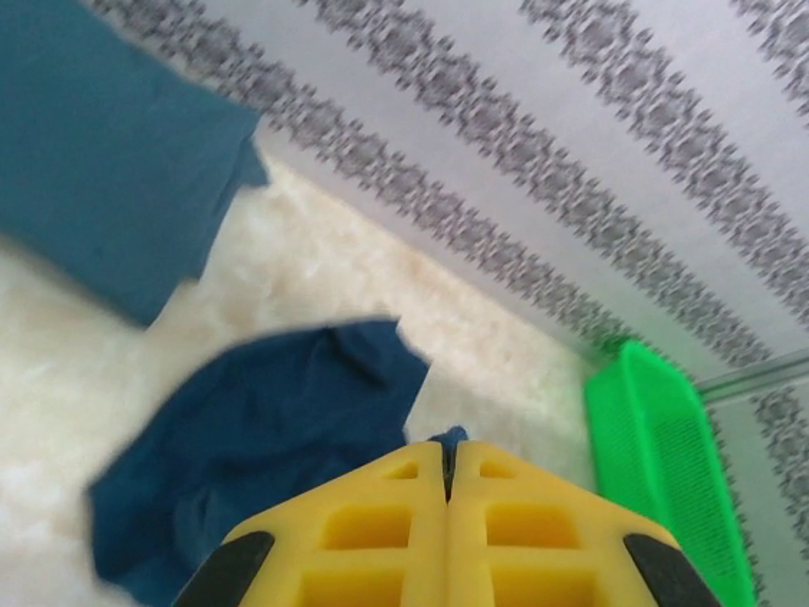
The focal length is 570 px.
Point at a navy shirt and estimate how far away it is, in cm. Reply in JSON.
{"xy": [266, 449], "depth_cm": 46.2}
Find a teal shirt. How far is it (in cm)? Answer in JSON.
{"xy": [94, 161], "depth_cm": 42.0}
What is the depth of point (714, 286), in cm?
79.0
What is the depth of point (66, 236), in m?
0.387
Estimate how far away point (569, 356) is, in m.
0.916
